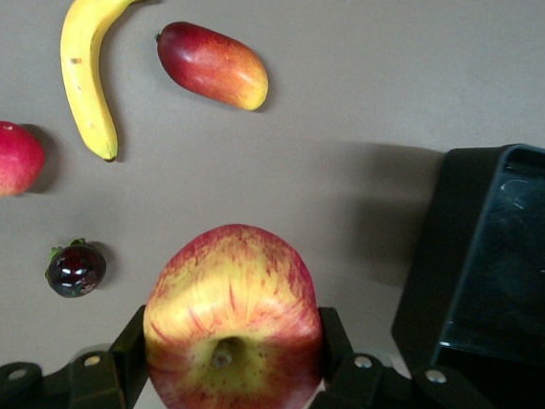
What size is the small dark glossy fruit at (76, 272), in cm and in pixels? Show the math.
Real size ≈ 5.7 cm
Edges: (66, 247), (85, 294)
Apparent size = √((85 - 66)² + (294 - 247)²) = 51 px
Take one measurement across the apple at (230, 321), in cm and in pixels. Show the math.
Real size ≈ 6.3 cm
Edges: (144, 321), (320, 321)
Apparent size = 320 - 144 = 176 px
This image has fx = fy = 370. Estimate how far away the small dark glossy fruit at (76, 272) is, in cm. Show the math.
Depth = focal length · real size / apparent size = 370 · 5.7 / 51 = 41.4 cm
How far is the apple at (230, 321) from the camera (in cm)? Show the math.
Depth = focal length · real size / apparent size = 370 · 6.3 / 176 = 13.2 cm
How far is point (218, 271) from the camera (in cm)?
12.8
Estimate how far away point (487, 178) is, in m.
0.310
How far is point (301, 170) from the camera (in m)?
0.429
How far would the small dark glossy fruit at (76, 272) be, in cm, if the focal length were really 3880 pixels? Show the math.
Depth = focal length · real size / apparent size = 3880 · 5.7 / 51 = 433.6 cm
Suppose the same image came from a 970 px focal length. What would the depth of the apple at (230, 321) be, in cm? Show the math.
Depth = focal length · real size / apparent size = 970 · 6.3 / 176 = 34.7 cm
